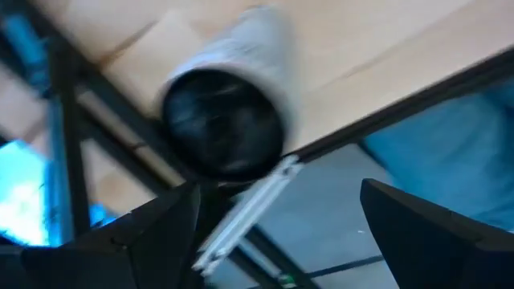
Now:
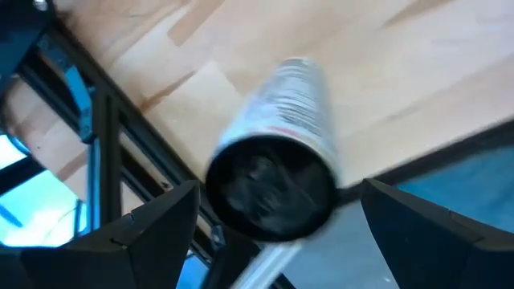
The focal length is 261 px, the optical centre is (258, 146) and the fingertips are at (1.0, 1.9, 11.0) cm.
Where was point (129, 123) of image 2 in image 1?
[89, 80]
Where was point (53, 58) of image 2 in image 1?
out of view
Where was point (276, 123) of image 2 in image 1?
[224, 56]
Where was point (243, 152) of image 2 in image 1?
[191, 89]
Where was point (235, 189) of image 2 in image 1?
[188, 128]
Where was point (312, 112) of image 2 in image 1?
[266, 47]
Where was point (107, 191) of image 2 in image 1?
[72, 151]
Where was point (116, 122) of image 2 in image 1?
[73, 79]
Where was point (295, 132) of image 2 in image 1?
[243, 63]
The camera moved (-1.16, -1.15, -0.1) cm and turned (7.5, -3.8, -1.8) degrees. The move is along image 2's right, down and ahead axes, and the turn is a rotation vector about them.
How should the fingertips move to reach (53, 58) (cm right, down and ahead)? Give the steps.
Match in image 1: out of view, so can't triangulate
Depth by eye ~ 24.3 cm
Right of the camera ~ -19.4 cm
Down from the camera ~ -8.4 cm
From the fingertips = (right, down, depth) - fingertips = (-19.4, -8.4, 24.3) - (1.0, 1.9, 11.0) = (-20.4, -10.3, 13.3) cm
Would closing now pinch that exact spot? no
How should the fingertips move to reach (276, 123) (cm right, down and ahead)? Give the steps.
Match in image 1: (224, 56)
Lens distortion: small
With the camera's turn undone = (224, 56) rotated by (-7.5, 3.8, 1.8) degrees = (245, 92)
Disparity in x = 245 - 276 = -31 px
Pixels from centre = 245 - 258 = -13 px
Depth = (focal length * move right - pixels from centre * move ahead) / disparity = (261 * (-1.16) - (-13) * (-0.1)) / (-31) = (-302.76 - 1.3) / (-31) = -304.06 / (-31) = 9.8 cm
Right of the camera = (x - centre x) * depth / focal length = (276 - 258) * 9.8 / 261 = 0.7 cm
Down from the camera = (y - centre y) * depth / focal length = (123 - 146) * 9.8 / 261 = -0.9 cm
From the fingertips = (right, down, depth) - fingertips = (0.7, -0.9, 9.8) - (1.0, 1.9, 11.0) = (-0.3, -2.8, -1.2) cm
Would closing now pinch that exact spot? no
